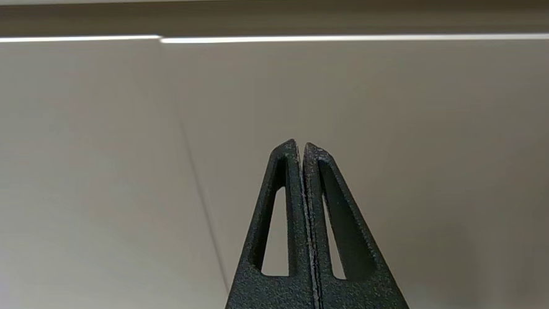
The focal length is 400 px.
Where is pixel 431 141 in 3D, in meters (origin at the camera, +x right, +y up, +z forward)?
(0.126, 0.010, 0.326)

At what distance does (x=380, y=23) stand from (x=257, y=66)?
0.087 m

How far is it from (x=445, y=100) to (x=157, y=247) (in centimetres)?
34.2

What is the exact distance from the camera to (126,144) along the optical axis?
34.4 cm

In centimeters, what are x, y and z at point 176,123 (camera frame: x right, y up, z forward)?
(-7.9, 2.5, 32.4)

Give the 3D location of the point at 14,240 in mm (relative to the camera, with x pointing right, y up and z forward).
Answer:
(-309, -102, 467)

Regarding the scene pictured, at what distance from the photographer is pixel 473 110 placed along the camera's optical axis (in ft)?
0.994

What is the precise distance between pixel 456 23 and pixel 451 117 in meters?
0.073

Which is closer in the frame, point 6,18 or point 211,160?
point 6,18

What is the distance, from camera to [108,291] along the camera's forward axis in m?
0.552

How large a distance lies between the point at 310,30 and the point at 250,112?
0.078m

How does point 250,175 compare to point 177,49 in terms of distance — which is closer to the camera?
point 177,49

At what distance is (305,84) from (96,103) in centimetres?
16.3

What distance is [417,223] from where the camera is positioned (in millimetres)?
404

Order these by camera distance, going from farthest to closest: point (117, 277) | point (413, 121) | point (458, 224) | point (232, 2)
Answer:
point (117, 277) > point (458, 224) > point (413, 121) > point (232, 2)

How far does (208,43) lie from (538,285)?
476mm

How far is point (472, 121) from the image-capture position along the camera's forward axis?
12.23 inches

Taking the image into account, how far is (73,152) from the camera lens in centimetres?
35.4

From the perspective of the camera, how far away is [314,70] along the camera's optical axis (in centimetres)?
28.4

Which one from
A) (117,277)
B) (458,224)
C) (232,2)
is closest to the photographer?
(232,2)

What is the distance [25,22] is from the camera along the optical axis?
0.276m

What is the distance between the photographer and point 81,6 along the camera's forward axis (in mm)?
270

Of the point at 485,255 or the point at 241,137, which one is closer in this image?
the point at 241,137
